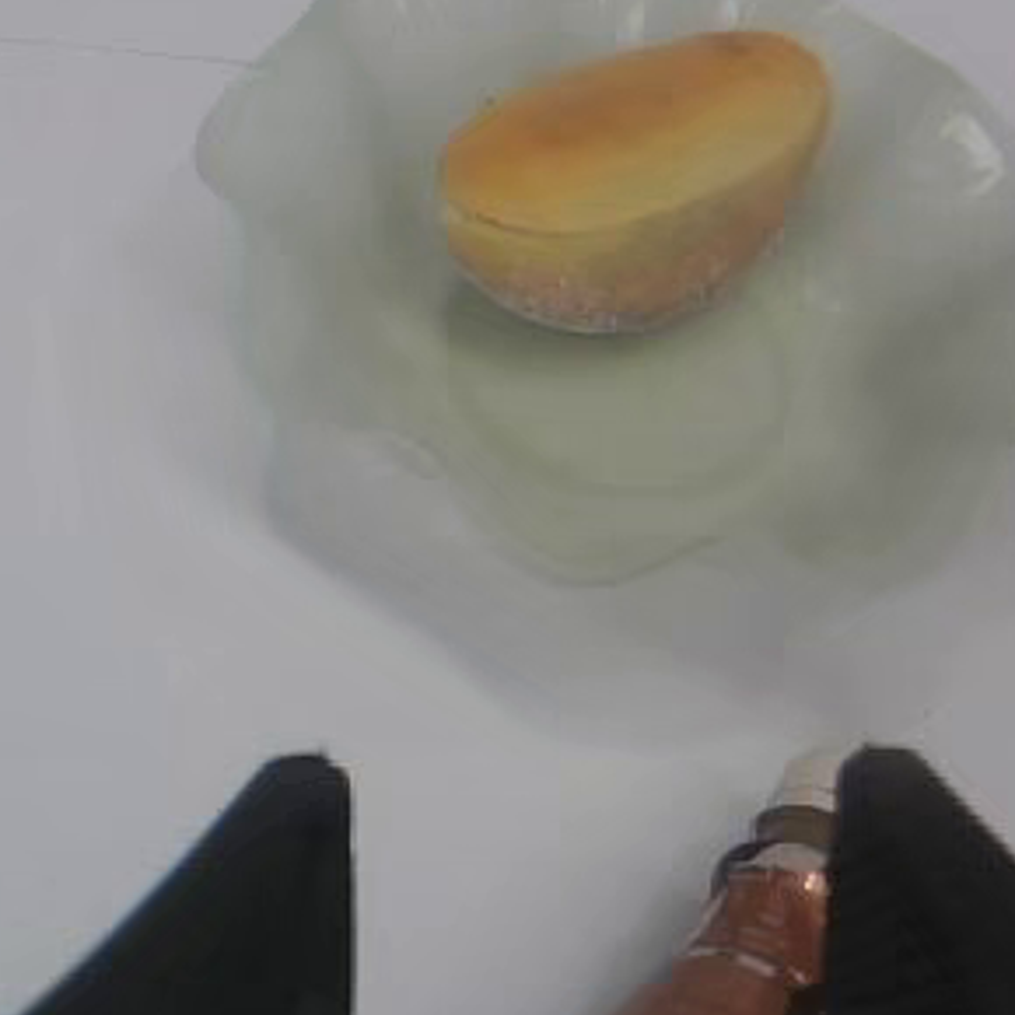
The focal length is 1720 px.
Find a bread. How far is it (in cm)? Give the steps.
Position in the image: (617, 190)
Edges: (602, 59), (689, 310)
Apparent size = √((689 - 602)² + (310 - 59)²) = 266 px
Real size ≈ 6.6 cm
Depth = focal length × real size / apparent size = 1720 × 6.6 / 266 = 42.7 cm
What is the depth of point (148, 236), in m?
0.451
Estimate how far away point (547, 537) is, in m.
0.407
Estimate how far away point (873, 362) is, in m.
0.458
